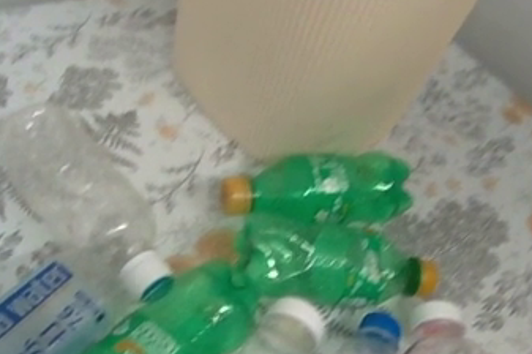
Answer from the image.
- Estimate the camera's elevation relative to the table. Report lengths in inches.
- 15.1 inches.
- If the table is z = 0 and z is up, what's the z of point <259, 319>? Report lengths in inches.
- 1.4 inches.
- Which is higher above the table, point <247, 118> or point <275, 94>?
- Point <275, 94>.
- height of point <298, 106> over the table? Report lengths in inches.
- 3.0 inches.
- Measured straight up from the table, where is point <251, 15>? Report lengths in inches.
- 5.2 inches.
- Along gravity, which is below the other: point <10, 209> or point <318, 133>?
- Point <10, 209>.
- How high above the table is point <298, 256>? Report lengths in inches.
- 2.0 inches.
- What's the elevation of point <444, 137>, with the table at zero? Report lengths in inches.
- 0.0 inches.
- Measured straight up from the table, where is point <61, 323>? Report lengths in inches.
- 2.2 inches.
